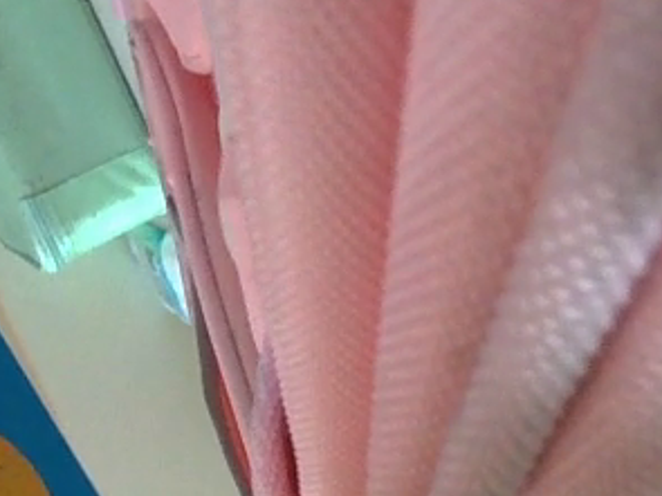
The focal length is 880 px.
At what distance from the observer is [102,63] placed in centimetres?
54.4

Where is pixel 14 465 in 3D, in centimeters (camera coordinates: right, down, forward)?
(-25.3, 17.5, 70.6)

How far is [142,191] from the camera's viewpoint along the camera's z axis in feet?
1.874

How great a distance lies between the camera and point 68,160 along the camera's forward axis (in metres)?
0.542

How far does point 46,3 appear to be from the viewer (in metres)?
0.528

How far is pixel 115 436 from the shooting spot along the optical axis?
0.737m

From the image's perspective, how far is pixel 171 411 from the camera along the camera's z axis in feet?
2.476

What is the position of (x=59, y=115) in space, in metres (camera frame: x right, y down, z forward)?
(-0.158, -0.076, 0.537)

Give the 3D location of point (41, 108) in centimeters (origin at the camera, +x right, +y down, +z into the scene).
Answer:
(-16.7, -8.0, 53.3)

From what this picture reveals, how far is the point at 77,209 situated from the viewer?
1.805ft

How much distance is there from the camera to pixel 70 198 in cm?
54.6

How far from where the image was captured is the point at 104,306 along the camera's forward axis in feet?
2.461
